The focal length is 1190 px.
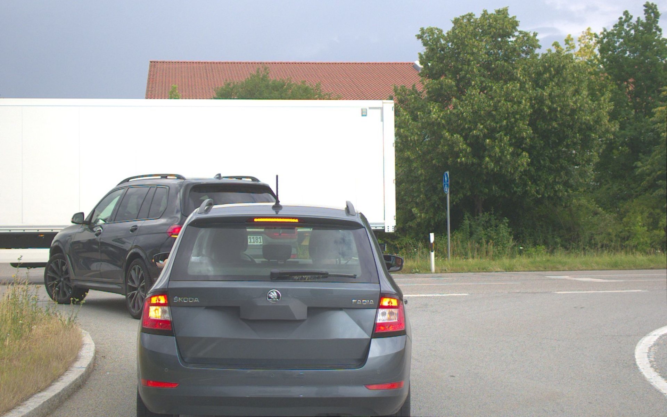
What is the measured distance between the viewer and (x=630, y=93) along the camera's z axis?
150ft

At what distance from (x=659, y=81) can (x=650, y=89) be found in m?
2.34

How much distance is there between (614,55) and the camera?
48377 millimetres

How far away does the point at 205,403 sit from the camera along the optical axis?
6.43 meters

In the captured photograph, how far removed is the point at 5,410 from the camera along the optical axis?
7.44 meters

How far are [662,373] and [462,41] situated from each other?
29579 millimetres

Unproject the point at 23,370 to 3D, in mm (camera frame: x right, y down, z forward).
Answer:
(-2345, 1264, 9080)

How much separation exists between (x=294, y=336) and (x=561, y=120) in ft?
108

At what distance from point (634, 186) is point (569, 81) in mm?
9244

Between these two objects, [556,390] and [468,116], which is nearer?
[556,390]

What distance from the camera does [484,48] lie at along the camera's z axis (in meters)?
38.6

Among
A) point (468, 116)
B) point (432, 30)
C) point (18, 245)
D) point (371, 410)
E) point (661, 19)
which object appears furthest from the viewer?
point (661, 19)

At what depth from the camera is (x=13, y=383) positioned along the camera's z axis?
27.2 ft

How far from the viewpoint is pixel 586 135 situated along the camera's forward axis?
38447mm

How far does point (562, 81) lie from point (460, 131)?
369 cm

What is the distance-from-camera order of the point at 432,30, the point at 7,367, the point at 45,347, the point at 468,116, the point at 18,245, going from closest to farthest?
the point at 7,367 < the point at 45,347 < the point at 18,245 < the point at 468,116 < the point at 432,30

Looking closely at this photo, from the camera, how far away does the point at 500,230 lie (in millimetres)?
39008

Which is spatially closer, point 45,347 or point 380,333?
point 380,333

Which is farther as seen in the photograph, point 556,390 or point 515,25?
point 515,25

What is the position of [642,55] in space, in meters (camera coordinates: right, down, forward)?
(12.52, -5.96, 47.88)

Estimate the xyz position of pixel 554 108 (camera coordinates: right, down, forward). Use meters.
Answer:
(7.08, -3.02, 37.77)

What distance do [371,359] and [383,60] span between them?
6255 centimetres

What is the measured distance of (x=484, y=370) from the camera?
10644 millimetres
